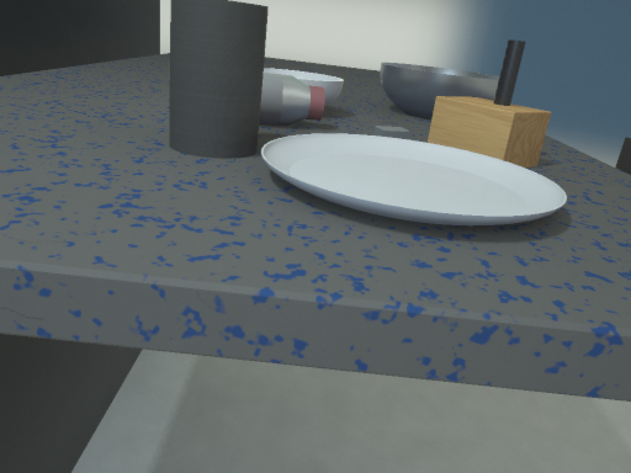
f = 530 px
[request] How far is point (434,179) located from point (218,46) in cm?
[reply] 15.9
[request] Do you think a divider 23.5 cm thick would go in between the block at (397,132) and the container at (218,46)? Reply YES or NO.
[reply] NO
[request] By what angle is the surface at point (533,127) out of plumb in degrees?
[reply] 0
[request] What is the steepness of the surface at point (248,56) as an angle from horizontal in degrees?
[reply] 90
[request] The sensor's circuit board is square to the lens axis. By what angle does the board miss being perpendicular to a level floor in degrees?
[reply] 21
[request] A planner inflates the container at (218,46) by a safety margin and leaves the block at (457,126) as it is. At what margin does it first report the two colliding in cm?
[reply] 15.9
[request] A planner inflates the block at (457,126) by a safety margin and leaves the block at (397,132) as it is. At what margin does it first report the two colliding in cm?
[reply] 2.2
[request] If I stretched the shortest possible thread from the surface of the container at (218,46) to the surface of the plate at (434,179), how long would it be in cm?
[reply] 1.6
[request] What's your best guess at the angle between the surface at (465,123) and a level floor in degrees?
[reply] 90
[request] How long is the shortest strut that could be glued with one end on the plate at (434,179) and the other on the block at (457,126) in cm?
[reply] 2.7
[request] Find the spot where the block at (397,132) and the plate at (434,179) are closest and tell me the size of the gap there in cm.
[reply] 5.5
